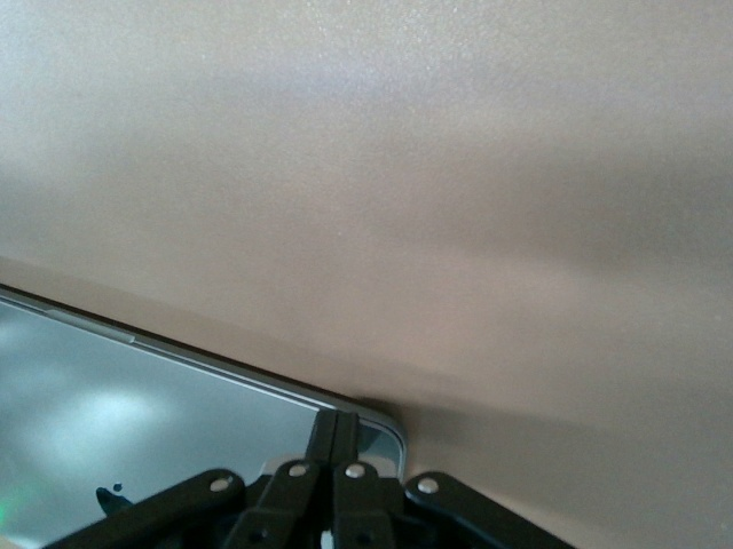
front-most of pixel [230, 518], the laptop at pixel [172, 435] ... pixel [230, 518]
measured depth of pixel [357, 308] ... 15.4 centimeters
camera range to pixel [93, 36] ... 15.6 centimeters
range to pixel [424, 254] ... 13.9 centimeters
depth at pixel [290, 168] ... 14.6 centimeters
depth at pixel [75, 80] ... 16.6 centimeters
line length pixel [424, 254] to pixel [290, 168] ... 5.2 centimeters
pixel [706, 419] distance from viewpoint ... 12.5 centimeters
